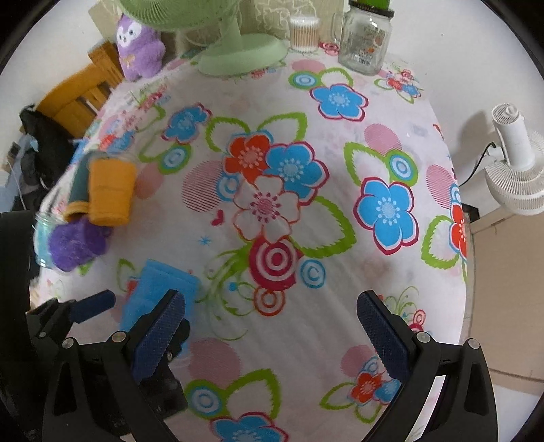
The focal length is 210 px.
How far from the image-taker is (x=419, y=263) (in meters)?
0.178

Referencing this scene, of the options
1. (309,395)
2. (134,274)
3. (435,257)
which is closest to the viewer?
(309,395)

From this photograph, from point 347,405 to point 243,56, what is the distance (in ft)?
1.701

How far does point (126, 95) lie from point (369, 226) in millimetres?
545

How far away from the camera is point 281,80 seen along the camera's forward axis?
0.865 ft

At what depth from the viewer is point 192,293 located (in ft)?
0.605

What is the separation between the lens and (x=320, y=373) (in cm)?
16.2

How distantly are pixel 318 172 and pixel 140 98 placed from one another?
0.386 meters

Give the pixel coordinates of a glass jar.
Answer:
(366, 40)

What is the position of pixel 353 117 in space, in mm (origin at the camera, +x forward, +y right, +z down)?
(232, 111, -152)

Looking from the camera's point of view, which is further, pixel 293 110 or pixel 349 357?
pixel 293 110

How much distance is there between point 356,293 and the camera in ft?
0.588

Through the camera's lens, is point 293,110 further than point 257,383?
Yes

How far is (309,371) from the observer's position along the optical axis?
0.164 meters

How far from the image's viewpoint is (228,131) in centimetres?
24.2

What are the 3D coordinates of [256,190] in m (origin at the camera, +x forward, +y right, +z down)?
(0.215, -0.014, -0.044)

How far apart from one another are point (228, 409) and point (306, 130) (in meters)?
0.330

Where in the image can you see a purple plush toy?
[139, 47]

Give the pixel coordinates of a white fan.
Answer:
(513, 163)

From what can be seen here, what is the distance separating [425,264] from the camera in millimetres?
177
